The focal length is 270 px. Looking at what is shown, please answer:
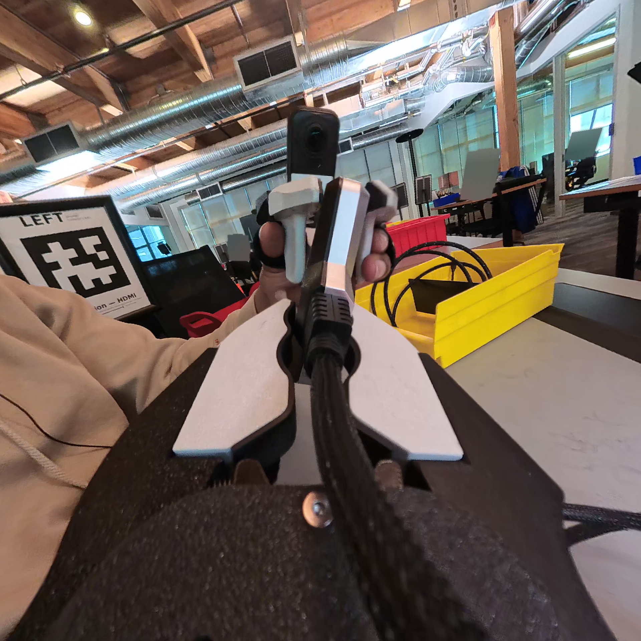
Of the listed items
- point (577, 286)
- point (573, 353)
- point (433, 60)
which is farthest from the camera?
point (433, 60)

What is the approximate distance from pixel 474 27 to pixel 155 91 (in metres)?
4.08

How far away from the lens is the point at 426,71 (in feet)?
14.37

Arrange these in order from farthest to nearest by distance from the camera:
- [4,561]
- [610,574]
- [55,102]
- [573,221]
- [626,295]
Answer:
[573,221]
[55,102]
[626,295]
[4,561]
[610,574]

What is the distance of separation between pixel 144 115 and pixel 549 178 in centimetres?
627.8

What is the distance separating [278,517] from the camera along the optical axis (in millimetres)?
48

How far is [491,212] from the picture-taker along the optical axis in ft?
11.74

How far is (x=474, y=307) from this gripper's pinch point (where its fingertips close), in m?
0.31

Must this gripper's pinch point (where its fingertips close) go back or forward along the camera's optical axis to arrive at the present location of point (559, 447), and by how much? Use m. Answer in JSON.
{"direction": "forward", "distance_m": 0.088}

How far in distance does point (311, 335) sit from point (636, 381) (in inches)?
14.85

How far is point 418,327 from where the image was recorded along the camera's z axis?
1.718 feet

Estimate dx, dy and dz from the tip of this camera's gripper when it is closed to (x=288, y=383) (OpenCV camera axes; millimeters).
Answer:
(-9, 27, -64)

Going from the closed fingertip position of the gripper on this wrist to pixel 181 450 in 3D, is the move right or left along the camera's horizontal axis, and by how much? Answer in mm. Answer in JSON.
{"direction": "left", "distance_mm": 31}

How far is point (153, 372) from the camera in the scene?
1.276 feet

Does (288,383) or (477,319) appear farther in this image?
(477,319)

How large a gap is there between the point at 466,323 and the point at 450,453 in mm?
355

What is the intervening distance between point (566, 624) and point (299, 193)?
0.15 metres

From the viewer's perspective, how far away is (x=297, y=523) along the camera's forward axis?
0.05m

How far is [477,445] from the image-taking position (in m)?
0.07

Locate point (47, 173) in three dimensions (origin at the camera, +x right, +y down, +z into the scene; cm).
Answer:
(-352.2, -190.4, 347.4)

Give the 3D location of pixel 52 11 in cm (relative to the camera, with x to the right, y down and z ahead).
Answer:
(-239.6, -276.4, 240.8)

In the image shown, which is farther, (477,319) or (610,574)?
(477,319)

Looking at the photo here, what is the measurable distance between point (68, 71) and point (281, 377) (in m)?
3.86

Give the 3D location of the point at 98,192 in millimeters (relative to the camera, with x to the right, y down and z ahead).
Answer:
(-4022, -2325, 4883)

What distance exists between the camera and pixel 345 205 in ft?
0.35

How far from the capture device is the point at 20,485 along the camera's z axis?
0.25m

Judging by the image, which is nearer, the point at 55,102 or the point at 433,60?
the point at 55,102
